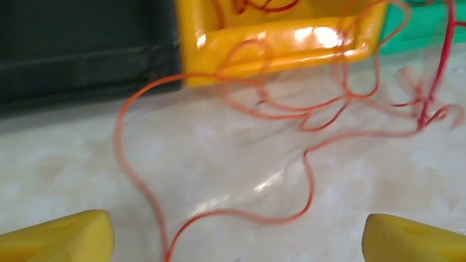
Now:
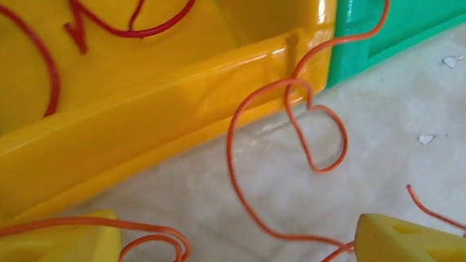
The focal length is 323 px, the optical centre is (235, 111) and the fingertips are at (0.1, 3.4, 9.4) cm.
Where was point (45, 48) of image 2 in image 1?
[220, 7]
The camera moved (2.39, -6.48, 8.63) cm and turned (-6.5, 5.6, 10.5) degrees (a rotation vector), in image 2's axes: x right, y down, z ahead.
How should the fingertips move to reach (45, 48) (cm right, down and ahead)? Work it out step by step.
In image 1: (220, 7)
Lens distortion: small
Without the rotation = (220, 7) rotated by (6.5, -5.6, -10.5) degrees = (164, -29)
Shift in x = 164 - 45 = 119 px
Pixels from centre = 164 - 235 = -71 px
Depth = (focal length * move right - pixels from centre * move ahead) / shift = (323 * 2.39 - (-71) * 8.63) / 119 = (771.97 - (-612.73)) / 119 = 1384.7 / 119 = 11.6 cm
Right of the camera = (x - centre x) * depth / focal length = (45 - 235) * 11.6 / 323 = -6.8 cm
Down from the camera = (y - centre y) * depth / focal length = (48 - 111) * 11.6 / 323 = -2.3 cm
From the fingertips = (right, down, depth) - fingertips = (-6.8, -2.3, 11.6) - (0.1, 3.4, 9.4) = (-6.9, -5.7, 2.2) cm
Would closing now pinch that exact spot? no
